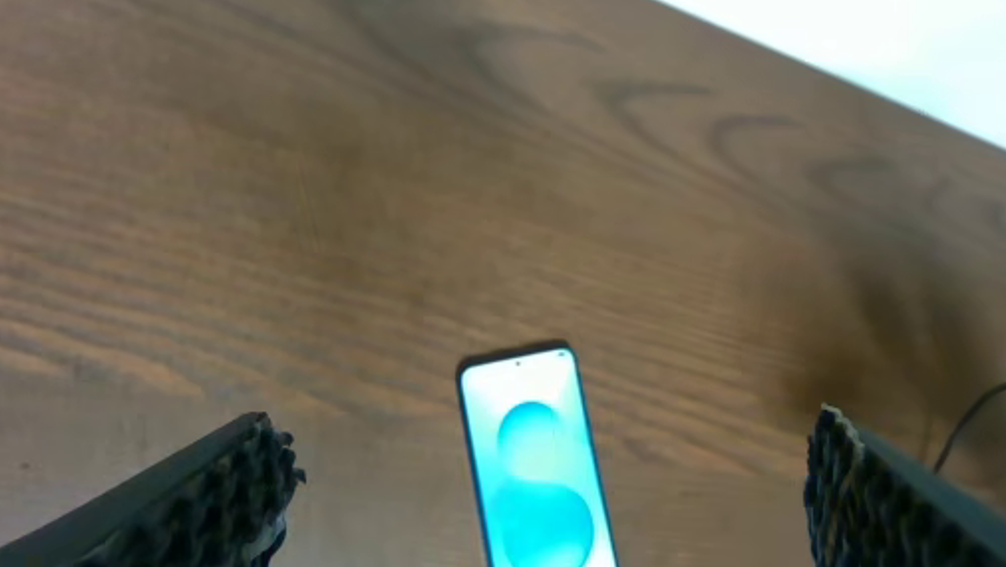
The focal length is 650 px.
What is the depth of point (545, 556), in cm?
36.1
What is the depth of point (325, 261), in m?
0.365
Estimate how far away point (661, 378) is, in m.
0.430
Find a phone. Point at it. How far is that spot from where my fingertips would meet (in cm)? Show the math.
Where the fingertips would meet: at (549, 458), depth ≈ 9.5 cm
Phone: at (525, 424), depth ≈ 37.8 cm
Ahead = object depth - fingertip depth = 37.8 - 9.5 = 28.3 cm
Right of the fingertips ≈ -1.7 cm
Down from the fingertips ≈ 8.0 cm
Straight-line distance = √(ahead² + right² + down²) = √(28.3² + (-1.7)² + 8.0²) = 29.5 cm
